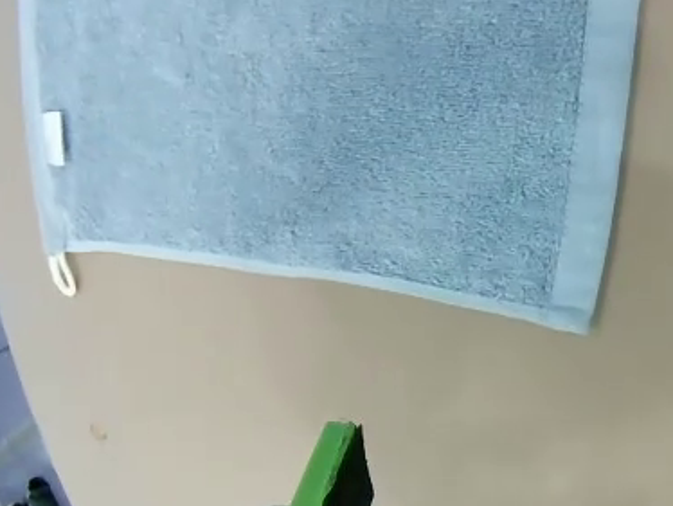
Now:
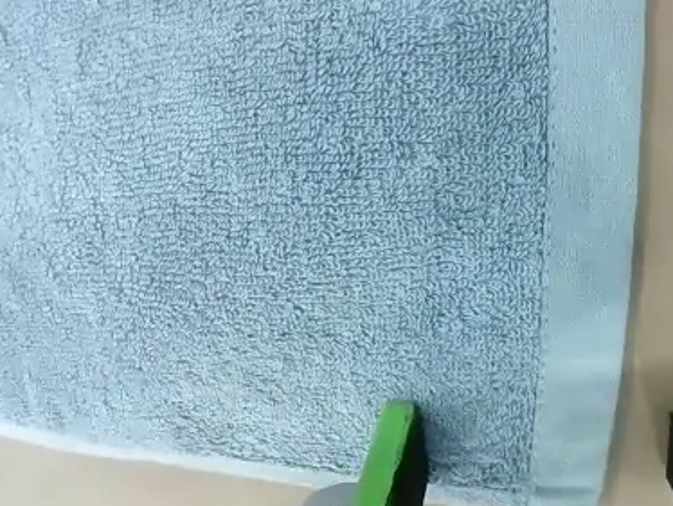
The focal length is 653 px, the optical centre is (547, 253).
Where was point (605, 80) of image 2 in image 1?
[611, 71]
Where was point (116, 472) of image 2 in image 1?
[284, 284]
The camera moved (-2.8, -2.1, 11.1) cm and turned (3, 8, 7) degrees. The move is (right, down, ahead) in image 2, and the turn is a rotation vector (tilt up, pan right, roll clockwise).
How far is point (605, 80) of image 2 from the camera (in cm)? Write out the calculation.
Match in image 1: (611, 71)
Lens distortion: small
Without the rotation = (611, 71) rotated by (-3, -8, -7) degrees = (499, 107)
Disparity in x = 499 - 605 = -106 px
Pixels from centre = 499 - 547 = -48 px
Depth = (focal length * move right - pixels from centre * move ahead) / disparity = (653 * (-2.8) - (-48) * 11.1) / (-106) = (-1828.4 - (-532.8)) / (-106) = -1295.6 / (-106) = 12.2 cm
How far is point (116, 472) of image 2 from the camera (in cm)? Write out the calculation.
Match in image 1: (284, 284)
Lens distortion: too large to triangulate
Depth ≈ 16.6 cm
